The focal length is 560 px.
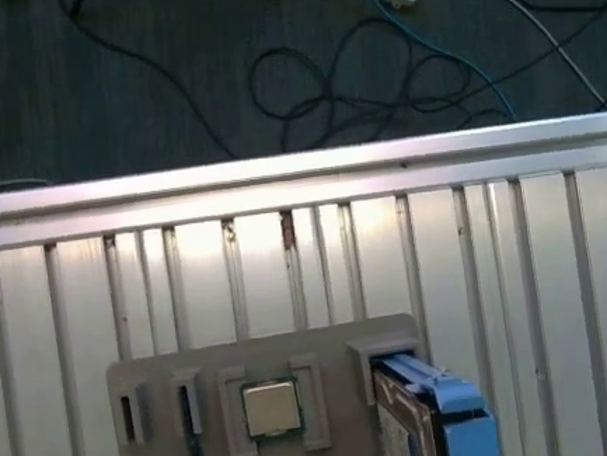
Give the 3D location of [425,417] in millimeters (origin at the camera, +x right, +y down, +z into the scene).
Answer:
(50, 77, 222)

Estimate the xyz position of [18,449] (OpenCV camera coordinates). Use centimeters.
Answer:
(-18.9, 14.7, 35.1)

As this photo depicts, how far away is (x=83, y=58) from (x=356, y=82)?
60.4 centimetres

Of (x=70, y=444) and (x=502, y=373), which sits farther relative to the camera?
(x=502, y=373)

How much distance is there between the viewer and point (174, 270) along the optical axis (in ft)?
1.236

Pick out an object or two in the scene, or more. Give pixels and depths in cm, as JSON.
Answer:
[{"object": "disk", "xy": [433, 437], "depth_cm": 21.5}, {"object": "processor chip", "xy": [269, 410], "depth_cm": 34.3}]

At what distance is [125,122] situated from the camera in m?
1.229

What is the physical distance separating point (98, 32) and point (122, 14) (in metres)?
0.066

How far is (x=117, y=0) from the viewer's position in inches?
49.55

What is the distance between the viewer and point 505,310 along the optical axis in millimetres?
382

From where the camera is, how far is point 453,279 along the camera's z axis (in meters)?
0.381

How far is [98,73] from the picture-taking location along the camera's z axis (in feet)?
4.063

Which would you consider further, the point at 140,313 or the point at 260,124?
the point at 260,124

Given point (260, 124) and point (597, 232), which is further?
point (260, 124)

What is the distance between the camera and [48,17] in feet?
4.089

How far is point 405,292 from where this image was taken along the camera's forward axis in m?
0.377

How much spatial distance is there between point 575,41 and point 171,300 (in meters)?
1.271

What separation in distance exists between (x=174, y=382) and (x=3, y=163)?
1069 millimetres
